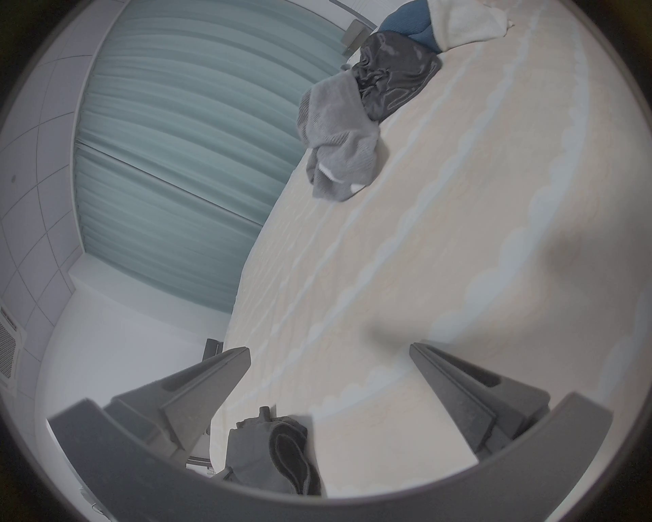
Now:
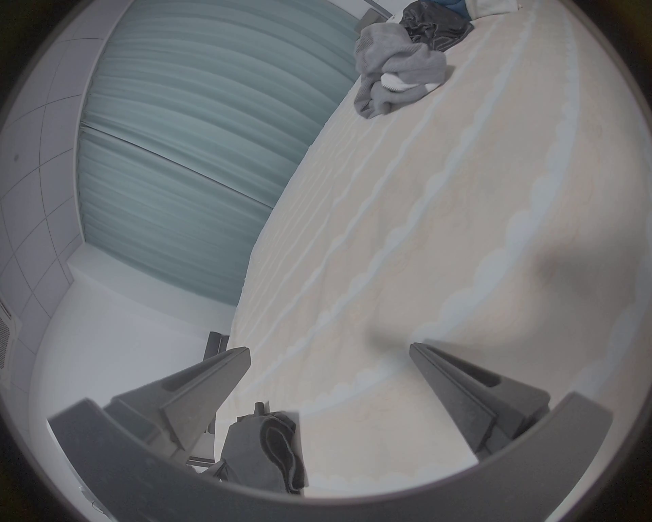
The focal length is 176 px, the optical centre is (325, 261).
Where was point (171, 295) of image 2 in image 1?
[169, 303]
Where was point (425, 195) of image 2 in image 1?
[308, 335]
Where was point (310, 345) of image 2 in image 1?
[258, 394]
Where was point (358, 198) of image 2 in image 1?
[289, 295]
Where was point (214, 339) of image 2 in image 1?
[211, 346]
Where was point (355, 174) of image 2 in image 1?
[294, 263]
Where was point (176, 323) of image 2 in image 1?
[173, 330]
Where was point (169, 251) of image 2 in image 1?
[165, 263]
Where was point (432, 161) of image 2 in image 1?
[321, 305]
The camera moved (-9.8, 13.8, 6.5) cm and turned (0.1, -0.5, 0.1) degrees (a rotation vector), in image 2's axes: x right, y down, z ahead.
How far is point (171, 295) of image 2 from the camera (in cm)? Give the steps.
Match in image 1: (169, 303)
Lens distortion: too large to triangulate
Depth by eye ≈ 179.4 cm
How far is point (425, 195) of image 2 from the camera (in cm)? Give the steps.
Match in image 1: (308, 335)
Lens distortion: too large to triangulate
Depth by eye ≈ 12.6 cm
